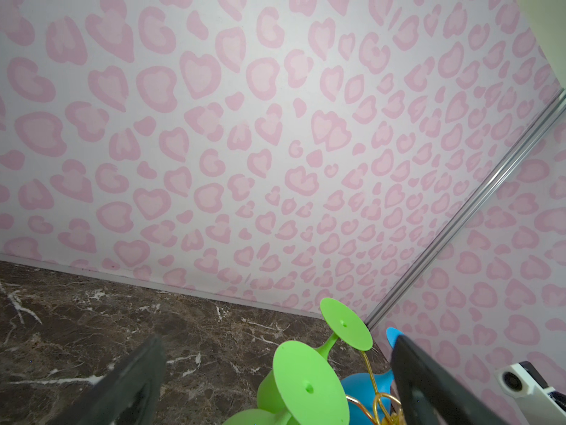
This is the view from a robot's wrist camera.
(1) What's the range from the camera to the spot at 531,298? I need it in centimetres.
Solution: 67.2 centimetres.
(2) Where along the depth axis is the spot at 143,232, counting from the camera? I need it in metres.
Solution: 0.528 metres.
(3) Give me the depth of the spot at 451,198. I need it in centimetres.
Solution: 80.9 centimetres.
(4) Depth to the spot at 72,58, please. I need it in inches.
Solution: 14.3 inches.
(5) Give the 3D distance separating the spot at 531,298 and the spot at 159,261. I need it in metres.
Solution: 0.995 metres.
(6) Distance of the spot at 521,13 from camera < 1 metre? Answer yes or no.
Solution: Yes.
